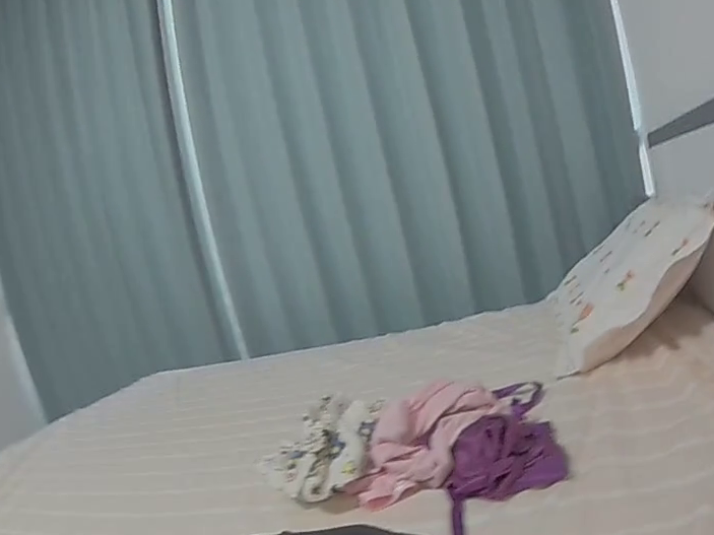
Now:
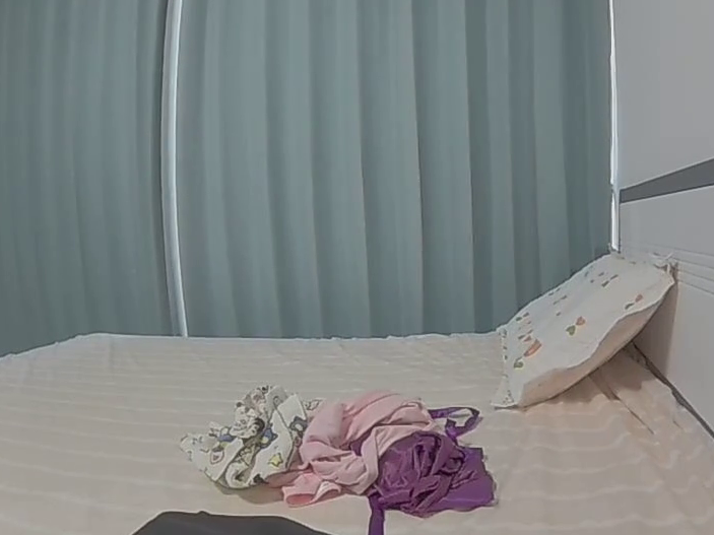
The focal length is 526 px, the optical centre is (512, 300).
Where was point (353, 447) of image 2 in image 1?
[423, 441]
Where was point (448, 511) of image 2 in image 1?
[526, 491]
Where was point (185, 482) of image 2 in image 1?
[265, 504]
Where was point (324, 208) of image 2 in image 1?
[355, 208]
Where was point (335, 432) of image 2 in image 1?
[403, 430]
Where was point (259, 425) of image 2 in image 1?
[327, 436]
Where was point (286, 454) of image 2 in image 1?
[359, 460]
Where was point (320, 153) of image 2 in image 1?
[341, 155]
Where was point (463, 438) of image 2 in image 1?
[530, 414]
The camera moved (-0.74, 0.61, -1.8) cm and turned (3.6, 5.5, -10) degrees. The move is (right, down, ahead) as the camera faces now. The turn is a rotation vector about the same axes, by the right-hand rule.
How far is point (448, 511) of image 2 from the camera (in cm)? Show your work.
Match in image 1: (526, 491)
Lens distortion: too large to triangulate
Estimated depth ≈ 64.3 cm
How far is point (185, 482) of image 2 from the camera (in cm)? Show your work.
Match in image 1: (265, 504)
Lens distortion: too large to triangulate
Estimated depth ≈ 68.7 cm
